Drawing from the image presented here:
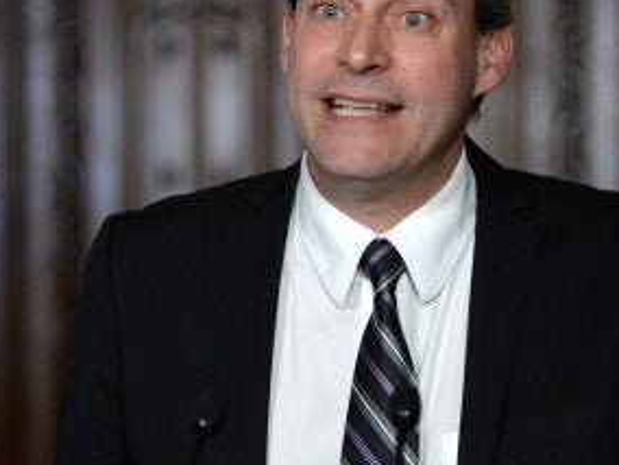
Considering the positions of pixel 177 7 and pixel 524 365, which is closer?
pixel 524 365

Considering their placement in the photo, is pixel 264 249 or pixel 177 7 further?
pixel 177 7

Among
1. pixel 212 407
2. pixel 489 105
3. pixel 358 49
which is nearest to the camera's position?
pixel 212 407

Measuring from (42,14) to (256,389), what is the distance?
214 inches

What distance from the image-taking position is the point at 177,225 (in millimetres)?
5718

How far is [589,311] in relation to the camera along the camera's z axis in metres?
5.42

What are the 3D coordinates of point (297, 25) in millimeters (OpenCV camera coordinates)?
(-15, -265, 5491)

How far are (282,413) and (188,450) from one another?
165 millimetres

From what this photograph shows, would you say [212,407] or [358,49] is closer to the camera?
[212,407]

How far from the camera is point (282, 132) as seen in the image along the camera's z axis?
417 inches

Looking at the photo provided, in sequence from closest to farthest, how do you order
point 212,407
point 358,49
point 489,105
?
point 212,407, point 358,49, point 489,105

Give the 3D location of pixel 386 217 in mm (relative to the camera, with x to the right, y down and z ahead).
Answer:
(100, -20, 5542)

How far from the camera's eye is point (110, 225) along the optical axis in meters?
5.70

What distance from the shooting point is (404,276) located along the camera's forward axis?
216 inches

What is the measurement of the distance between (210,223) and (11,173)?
5.01 meters

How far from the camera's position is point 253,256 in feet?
18.3

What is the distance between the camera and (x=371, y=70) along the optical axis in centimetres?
533

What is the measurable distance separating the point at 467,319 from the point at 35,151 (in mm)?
5314

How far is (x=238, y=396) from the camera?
5289 millimetres

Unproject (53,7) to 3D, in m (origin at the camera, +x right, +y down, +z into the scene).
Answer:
(-0.64, -0.56, 10.63)

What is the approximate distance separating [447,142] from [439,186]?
99 millimetres

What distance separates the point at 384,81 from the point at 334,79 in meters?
0.06

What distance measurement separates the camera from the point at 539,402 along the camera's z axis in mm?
5269
